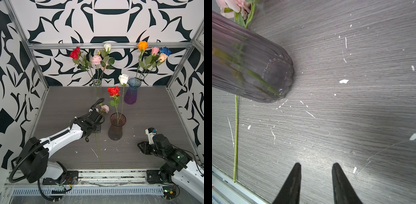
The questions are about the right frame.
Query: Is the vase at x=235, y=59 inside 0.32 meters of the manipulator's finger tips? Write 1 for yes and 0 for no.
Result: 1
